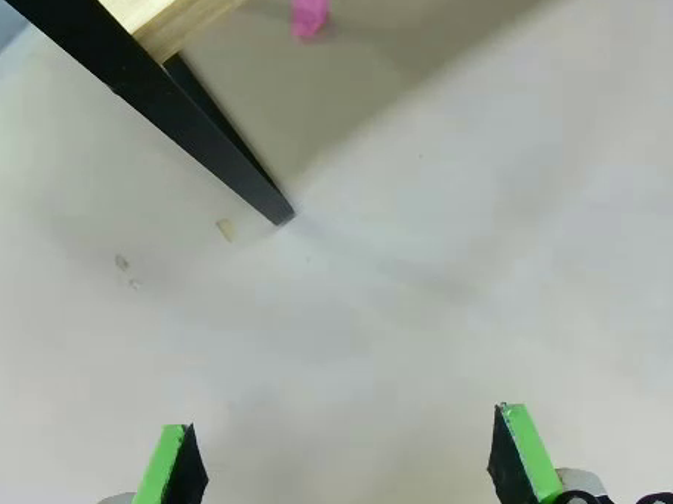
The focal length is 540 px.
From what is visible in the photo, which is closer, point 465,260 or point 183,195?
point 465,260

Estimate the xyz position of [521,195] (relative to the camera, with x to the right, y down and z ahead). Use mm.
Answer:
(87, -27, 242)

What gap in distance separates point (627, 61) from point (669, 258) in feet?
0.346

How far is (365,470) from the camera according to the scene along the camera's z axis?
0.232m

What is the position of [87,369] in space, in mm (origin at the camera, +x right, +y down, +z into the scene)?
(-131, 61, 257)

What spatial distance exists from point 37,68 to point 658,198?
368mm

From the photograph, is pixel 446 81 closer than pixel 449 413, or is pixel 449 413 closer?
pixel 449 413

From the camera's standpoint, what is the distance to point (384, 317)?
24.2 cm

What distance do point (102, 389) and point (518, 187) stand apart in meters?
0.231

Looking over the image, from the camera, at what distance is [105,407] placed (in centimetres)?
25.3

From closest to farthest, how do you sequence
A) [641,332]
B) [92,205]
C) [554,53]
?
1. [641,332]
2. [554,53]
3. [92,205]

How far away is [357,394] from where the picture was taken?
0.238 meters

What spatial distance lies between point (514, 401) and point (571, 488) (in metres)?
0.138

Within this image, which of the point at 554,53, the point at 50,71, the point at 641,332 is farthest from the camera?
the point at 50,71

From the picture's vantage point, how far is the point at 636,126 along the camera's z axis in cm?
23.9

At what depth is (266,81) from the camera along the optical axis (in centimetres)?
26.8

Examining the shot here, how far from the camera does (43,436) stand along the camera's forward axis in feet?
0.837

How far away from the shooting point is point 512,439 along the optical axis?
11.5 centimetres

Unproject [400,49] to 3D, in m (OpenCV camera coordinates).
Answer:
(0.034, -0.104, 0.261)

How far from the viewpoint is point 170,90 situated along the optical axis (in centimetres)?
11.5

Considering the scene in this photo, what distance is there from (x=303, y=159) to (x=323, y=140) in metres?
0.014

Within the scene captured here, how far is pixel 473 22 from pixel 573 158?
87mm

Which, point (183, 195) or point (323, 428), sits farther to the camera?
point (183, 195)
